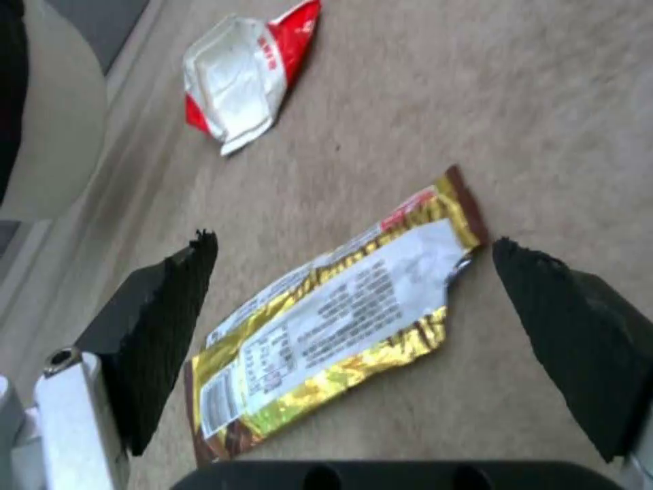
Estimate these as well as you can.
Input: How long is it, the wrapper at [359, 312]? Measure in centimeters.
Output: 21.2 centimeters
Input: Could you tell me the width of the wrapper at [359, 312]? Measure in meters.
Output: 0.077 meters
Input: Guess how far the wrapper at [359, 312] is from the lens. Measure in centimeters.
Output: 18.7 centimeters
